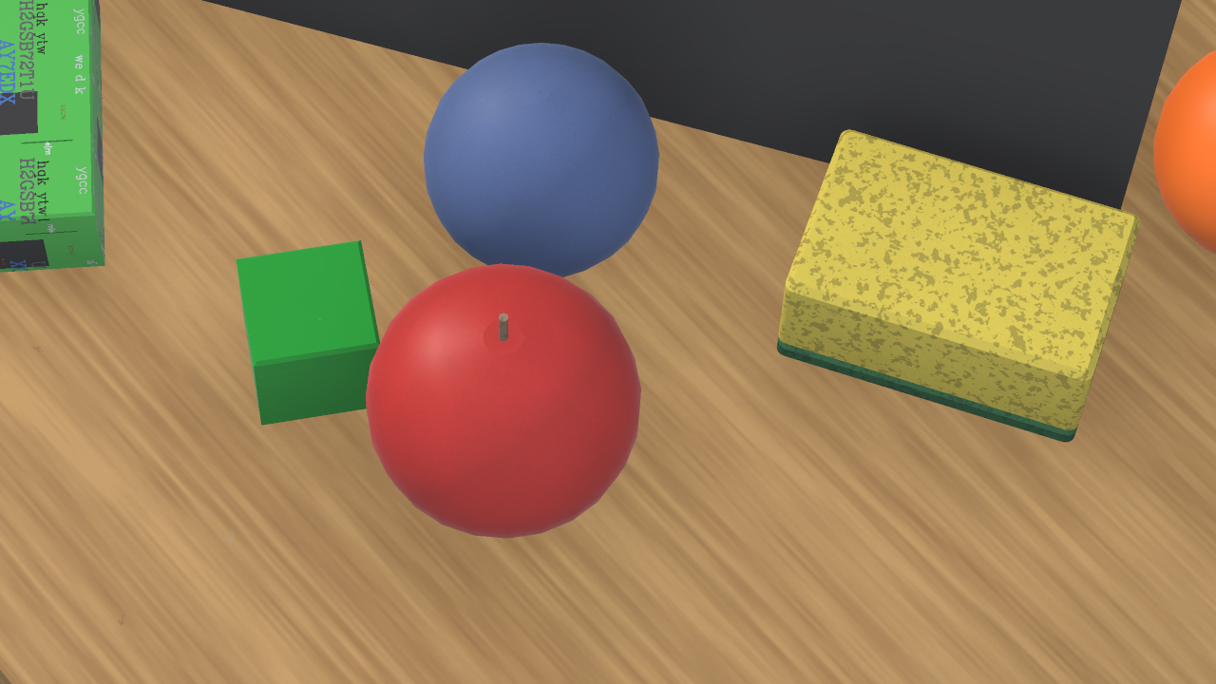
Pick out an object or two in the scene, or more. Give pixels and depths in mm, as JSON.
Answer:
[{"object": "cube", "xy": [309, 330], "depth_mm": 924}]

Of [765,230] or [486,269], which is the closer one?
[486,269]

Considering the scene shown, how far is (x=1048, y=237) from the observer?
0.942m

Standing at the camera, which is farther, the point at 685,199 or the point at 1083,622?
the point at 685,199

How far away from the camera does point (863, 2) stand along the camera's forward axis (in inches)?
36.49

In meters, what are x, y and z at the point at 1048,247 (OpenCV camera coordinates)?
(0.123, -0.026, 0.940)

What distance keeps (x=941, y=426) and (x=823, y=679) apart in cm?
8.7

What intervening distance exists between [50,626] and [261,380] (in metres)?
0.088

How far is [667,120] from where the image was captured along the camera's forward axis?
1004 mm

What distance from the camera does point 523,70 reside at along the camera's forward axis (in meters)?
0.933

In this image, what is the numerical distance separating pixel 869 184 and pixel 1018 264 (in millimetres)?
48

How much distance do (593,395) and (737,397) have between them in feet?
0.263

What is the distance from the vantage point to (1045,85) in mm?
934

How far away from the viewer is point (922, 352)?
93.7cm

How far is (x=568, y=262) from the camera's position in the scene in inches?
37.07

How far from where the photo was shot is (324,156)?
0.995 m

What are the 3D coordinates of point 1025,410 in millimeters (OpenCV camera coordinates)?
(117, 19, 944)
